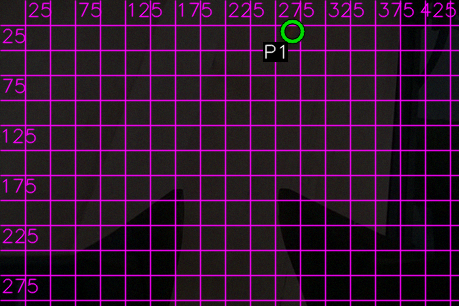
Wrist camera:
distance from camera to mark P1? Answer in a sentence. The camera is 22.0 centimetres from mark P1.
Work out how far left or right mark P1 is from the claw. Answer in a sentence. I'd say 5.7 centimetres to the right.
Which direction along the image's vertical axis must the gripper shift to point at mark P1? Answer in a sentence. The answer is up.
